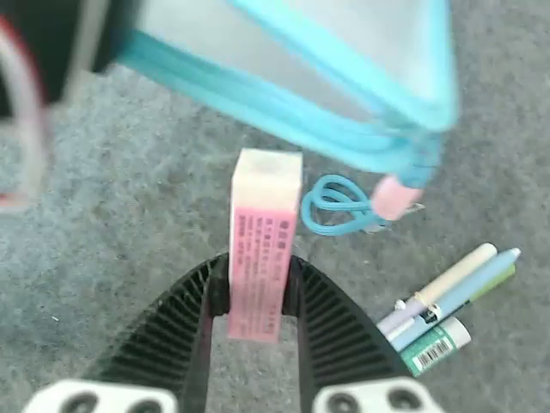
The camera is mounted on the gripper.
Please tell me the depth of the green-labelled stick @ (438, 345) as seen from the camera. Use m.

0.261

Work out how far the green-labelled stick @ (438, 345) is from the point at (161, 326). Use m.

0.222

Could you estimate how far the point at (236, 127) is from the camera? Use m.

0.262

Give the depth of the point at (333, 315) relative to the camera. Use m.

0.103

Is the point at (442, 295) or the point at (190, 307) the nearer one?

point at (190, 307)

The point at (190, 307) is how far from the point at (458, 336)? Use m.

0.221

how much deeper in the frame is the point at (458, 336) than the point at (161, 326)
Use m.

0.167

